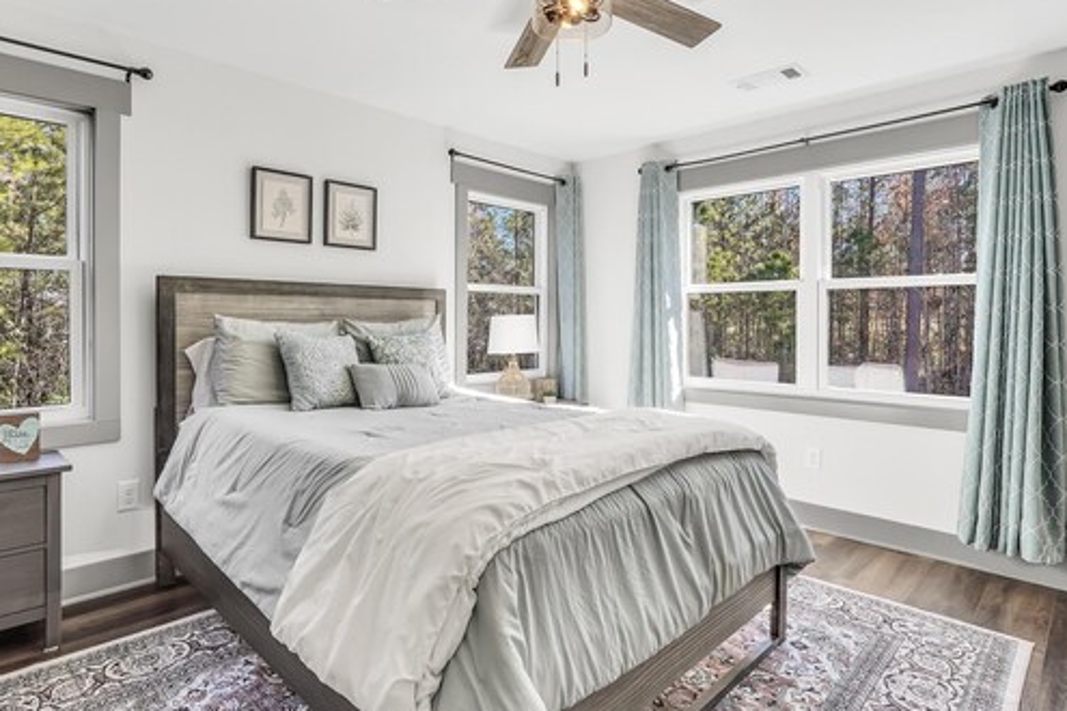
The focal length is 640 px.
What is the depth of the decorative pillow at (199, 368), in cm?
288.1
